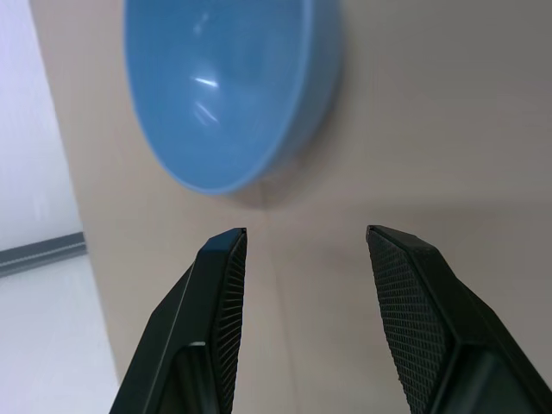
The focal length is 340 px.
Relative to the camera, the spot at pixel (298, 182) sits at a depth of 20.3cm.
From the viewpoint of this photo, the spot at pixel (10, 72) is 52.0cm away.
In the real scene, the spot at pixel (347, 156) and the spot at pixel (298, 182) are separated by 3.9cm, point to point.
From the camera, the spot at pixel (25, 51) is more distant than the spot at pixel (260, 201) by 29.4cm.
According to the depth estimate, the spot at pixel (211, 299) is 6.6cm from the camera.
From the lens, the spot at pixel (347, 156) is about 17.4cm away.
